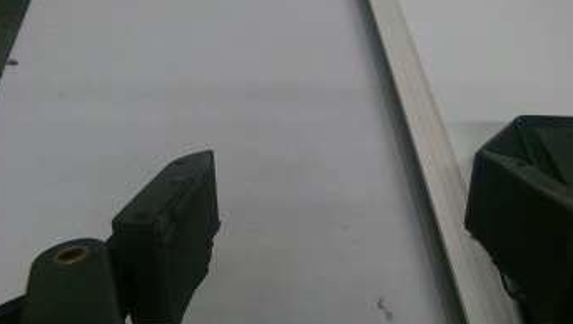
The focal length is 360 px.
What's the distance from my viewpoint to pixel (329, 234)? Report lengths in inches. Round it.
6 inches
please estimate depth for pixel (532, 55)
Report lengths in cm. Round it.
20 centimeters
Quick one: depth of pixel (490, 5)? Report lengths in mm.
218 millimeters
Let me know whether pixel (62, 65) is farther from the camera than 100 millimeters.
yep
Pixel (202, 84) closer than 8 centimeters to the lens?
nope
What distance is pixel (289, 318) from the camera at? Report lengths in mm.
125 millimeters
